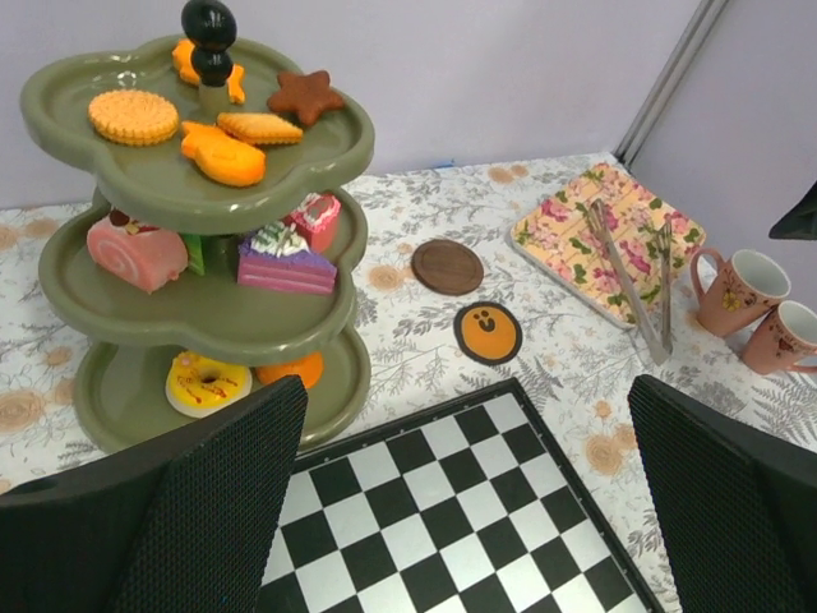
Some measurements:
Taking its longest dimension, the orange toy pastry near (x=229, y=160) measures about 52 millimetres.
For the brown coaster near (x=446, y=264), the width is 89 millimetres.
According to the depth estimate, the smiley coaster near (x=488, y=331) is 636 millimetres from the camera.
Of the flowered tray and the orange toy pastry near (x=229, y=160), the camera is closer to the orange toy pastry.
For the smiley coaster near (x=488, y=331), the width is 80 millimetres.
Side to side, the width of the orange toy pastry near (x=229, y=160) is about 28 millimetres.
